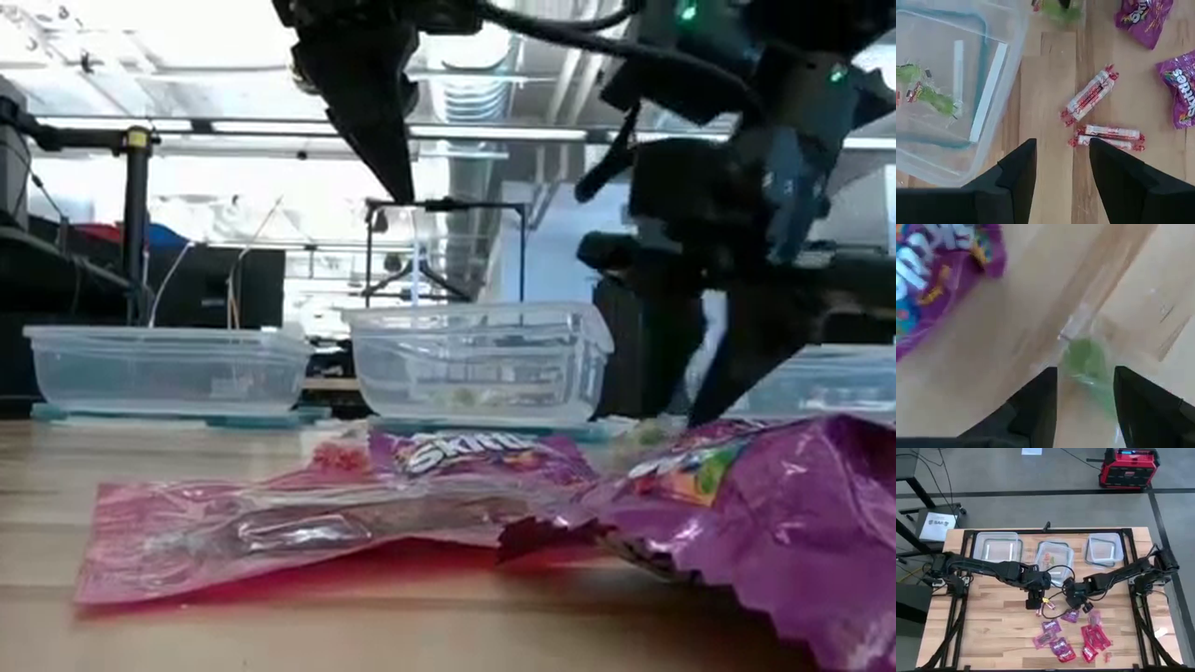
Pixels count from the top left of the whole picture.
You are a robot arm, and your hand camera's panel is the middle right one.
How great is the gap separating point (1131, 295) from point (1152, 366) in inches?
1.47

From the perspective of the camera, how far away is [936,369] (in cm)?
11.3

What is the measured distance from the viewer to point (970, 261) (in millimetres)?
101

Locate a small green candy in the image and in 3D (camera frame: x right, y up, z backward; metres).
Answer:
[1088,365], at (0.020, -0.014, -0.127)

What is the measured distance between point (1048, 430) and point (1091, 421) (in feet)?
0.184

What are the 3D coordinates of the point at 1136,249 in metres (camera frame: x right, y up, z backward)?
(0.044, 0.042, -0.129)

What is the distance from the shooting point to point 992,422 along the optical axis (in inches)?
2.52

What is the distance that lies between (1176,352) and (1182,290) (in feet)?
0.104

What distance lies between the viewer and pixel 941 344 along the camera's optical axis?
11.3 cm

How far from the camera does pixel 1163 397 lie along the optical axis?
7.5 centimetres

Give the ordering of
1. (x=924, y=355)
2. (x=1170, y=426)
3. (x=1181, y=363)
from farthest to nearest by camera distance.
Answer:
(x=1181, y=363) → (x=924, y=355) → (x=1170, y=426)

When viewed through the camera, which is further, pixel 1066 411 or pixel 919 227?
pixel 1066 411

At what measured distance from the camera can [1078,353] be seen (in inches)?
4.94

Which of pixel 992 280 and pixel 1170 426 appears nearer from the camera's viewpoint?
pixel 1170 426

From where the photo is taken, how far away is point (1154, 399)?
0.242ft

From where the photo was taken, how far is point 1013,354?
0.392 feet

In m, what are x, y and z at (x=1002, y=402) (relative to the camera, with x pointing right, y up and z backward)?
(-0.018, -0.028, -0.120)

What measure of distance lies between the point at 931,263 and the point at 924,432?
0.068 m
